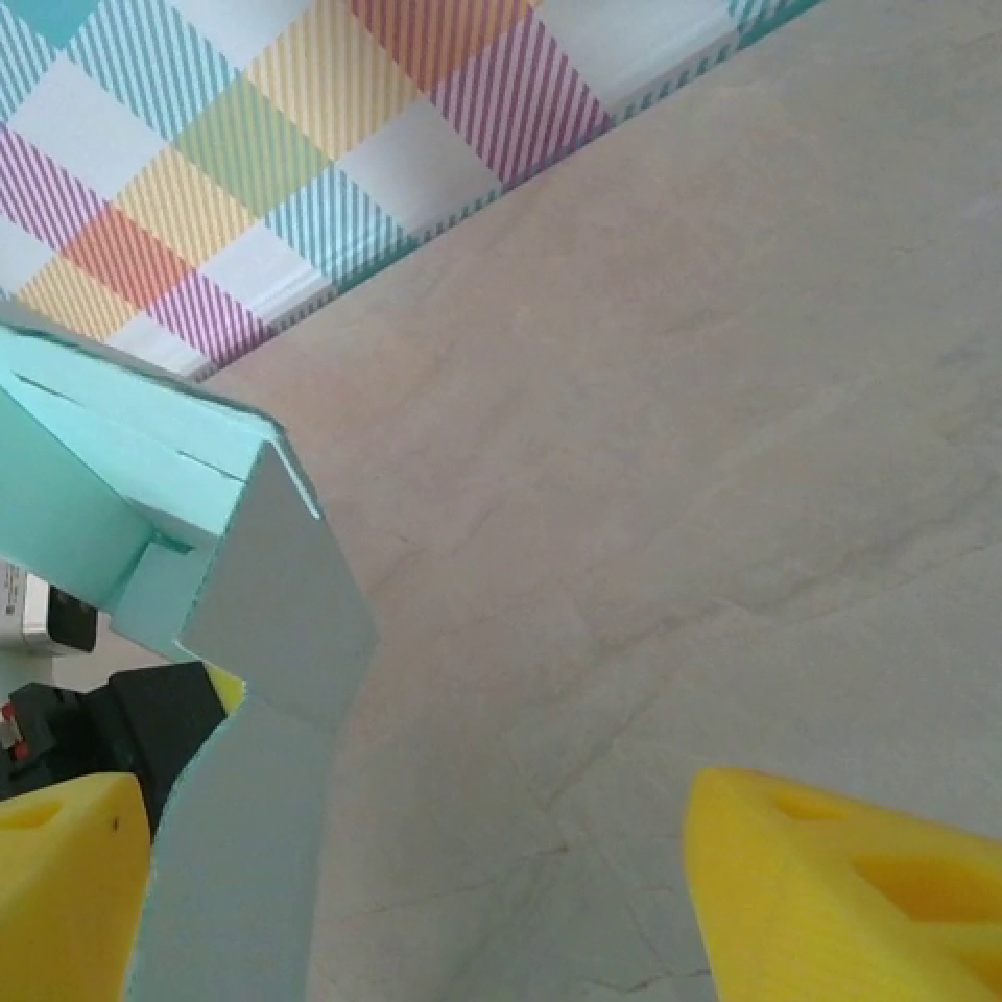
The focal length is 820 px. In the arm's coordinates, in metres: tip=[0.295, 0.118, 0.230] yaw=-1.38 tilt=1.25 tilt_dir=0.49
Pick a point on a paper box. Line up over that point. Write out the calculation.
Paper box: at (15, 447)
Going straight down, the gripper lands: below the image
Error right in the image ≈ -0.119 m
Error up in the image ≈ 0.116 m
Image right, in the arm's axes = (cos(yaw), sin(yaw)) = (cos(-1.38), sin(-1.38)) = (0.190, -0.982)
Image up, in the arm's axes = (-sin(yaw), cos(yaw)) = (0.982, 0.190)
Move = error right · image right + error up · image up = -0.119 · (0.190, -0.982) + 0.116 · (0.982, 0.190) = (0.091, 0.139) m
New position = tip + move = (0.295, 0.118) + (0.091, 0.139) = (0.386, 0.257) m
Length of the move = √(0.091² + 0.139²) = 0.166 m
Already lined up (within 0.02 m)? 0.166 ≥ 0.02, so no
